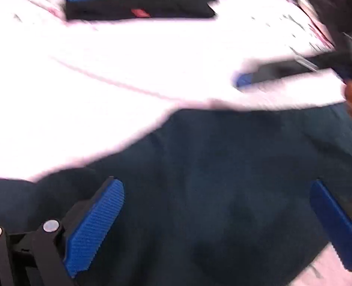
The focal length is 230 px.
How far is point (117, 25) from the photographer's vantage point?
1.015 feet

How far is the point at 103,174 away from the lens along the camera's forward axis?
0.174 meters

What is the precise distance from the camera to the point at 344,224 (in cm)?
6.5

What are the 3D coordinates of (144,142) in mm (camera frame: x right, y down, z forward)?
(-28, 0, 198)

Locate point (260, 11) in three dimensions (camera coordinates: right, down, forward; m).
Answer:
(0.208, -0.337, 0.491)

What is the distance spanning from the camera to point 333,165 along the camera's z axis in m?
0.238

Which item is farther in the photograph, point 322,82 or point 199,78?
point 322,82

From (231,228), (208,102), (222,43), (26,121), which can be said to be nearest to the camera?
(231,228)

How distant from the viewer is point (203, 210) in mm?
178

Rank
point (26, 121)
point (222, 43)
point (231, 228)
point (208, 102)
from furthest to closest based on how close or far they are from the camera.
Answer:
1. point (222, 43)
2. point (208, 102)
3. point (26, 121)
4. point (231, 228)

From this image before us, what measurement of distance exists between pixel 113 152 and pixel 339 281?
248mm

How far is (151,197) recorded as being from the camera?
17.4 cm

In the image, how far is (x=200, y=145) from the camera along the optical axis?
0.209 m

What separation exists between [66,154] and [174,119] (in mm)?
108

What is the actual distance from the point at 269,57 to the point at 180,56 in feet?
0.592

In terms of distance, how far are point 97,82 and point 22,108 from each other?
9.3cm

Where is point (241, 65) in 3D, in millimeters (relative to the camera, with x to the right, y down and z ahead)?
(101, -120, 335)

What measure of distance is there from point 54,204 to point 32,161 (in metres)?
0.060

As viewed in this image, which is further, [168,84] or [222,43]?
[222,43]

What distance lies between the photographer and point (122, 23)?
0.314m

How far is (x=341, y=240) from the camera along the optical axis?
65 millimetres

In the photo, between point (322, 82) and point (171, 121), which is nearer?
point (171, 121)

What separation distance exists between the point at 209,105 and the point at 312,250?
0.196m
